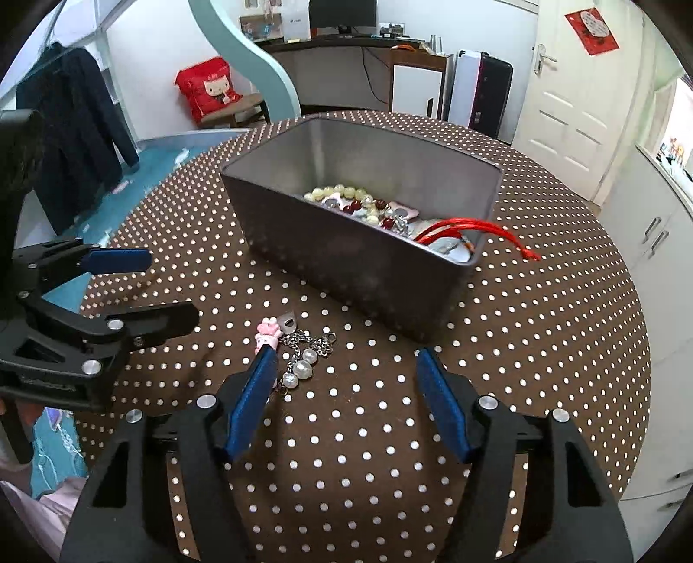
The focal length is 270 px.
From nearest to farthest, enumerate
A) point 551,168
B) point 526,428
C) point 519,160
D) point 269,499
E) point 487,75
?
point 526,428 < point 269,499 < point 519,160 < point 487,75 < point 551,168

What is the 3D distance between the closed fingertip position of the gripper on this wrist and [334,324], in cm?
2.8

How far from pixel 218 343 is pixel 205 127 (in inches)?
73.46

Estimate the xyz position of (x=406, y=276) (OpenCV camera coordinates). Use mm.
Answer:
(25, -3, 108)

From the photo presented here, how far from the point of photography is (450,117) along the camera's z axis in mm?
1314

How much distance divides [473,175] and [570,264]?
0.130 m

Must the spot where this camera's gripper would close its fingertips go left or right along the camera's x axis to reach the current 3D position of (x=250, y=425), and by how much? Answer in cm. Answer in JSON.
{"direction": "left", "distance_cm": 3.1}

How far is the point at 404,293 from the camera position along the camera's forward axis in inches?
4.61

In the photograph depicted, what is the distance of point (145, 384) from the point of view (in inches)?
5.04

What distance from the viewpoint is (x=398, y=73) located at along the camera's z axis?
110.2cm

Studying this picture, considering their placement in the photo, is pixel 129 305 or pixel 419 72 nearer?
pixel 129 305

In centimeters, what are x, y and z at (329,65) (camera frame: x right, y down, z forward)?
(-13.6, -180.1, 167.2)

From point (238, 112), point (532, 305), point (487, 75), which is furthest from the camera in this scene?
point (238, 112)

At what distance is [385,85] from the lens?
167.3 centimetres

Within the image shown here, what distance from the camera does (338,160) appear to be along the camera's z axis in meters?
0.201

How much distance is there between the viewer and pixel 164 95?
3.481ft

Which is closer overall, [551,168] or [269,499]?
[269,499]

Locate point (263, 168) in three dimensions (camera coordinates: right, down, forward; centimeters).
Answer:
(-5.6, -7.8, 16.5)

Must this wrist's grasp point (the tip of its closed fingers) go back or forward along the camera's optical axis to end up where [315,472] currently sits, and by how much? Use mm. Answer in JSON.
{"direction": "back", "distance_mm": 24}

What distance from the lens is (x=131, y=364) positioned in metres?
0.135

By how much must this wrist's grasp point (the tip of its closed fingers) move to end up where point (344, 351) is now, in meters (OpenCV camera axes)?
(-0.002, 0.001, 0.014)

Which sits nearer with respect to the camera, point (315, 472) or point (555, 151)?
point (315, 472)

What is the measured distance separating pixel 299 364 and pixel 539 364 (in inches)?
5.67

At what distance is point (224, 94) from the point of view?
1317 mm

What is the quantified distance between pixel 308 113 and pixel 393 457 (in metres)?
2.661

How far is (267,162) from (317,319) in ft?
0.362

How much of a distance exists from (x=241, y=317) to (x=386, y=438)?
0.110 meters
